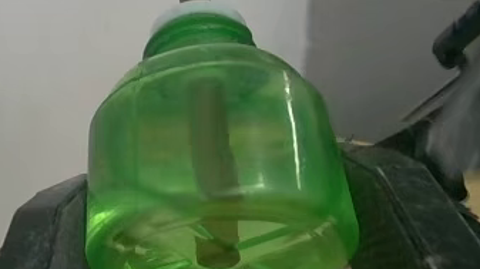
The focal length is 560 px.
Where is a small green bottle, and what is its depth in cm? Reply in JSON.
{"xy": [221, 205], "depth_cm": 7.9}
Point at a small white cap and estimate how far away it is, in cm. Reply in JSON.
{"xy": [192, 6], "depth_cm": 11.4}
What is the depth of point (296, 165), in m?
0.083
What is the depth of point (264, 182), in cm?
8.0
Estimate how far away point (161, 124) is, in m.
0.089
